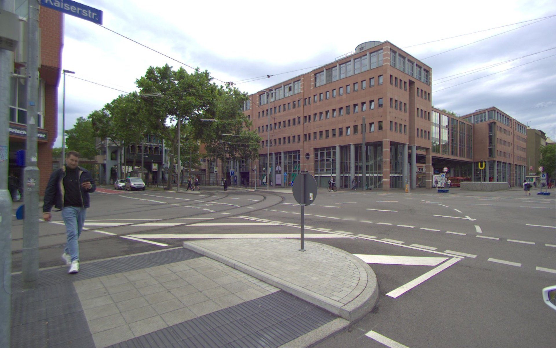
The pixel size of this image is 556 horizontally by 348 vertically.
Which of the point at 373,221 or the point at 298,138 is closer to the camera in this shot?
the point at 373,221

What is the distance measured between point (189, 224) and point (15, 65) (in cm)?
567

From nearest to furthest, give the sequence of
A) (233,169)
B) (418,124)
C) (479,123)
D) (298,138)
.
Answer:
(418,124) < (298,138) < (233,169) < (479,123)

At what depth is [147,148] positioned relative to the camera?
70.5 m

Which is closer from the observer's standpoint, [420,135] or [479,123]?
[420,135]

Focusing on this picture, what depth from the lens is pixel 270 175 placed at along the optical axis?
60722mm

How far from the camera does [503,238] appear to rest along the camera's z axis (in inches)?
277

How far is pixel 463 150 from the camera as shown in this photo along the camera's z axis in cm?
7691

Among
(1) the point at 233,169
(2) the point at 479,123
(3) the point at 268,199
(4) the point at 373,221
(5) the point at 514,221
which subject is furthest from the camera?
(2) the point at 479,123

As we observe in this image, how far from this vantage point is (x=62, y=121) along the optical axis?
19.7 meters

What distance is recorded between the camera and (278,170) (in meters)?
57.7

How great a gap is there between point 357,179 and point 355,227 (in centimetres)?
4250

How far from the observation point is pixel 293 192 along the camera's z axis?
17.7 feet

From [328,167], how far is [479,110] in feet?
188

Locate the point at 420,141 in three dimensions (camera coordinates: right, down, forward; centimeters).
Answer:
(2318, -546, 4708)

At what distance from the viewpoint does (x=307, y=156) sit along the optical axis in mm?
51510

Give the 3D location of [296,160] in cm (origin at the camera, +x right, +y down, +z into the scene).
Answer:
(308, -289, 5385)

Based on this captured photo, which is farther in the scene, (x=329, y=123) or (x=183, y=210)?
(x=329, y=123)

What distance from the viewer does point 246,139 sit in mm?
50367

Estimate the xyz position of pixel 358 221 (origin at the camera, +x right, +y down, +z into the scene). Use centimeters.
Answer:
(252, 141, 921)

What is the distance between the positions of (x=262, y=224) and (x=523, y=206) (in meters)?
15.4

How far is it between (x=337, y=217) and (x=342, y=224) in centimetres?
154

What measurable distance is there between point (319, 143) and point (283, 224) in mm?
41405
